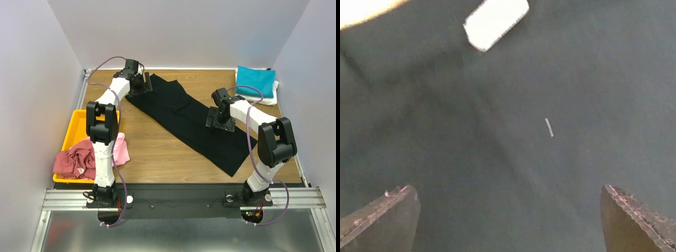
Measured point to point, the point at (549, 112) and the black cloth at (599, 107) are 3 cm apart.
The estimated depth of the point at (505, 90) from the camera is 20 cm.
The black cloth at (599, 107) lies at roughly 21 cm from the camera.
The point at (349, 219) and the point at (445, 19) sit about 10 cm from each other.
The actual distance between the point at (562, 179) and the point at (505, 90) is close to 6 cm.
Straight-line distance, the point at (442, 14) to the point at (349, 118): 6 cm.
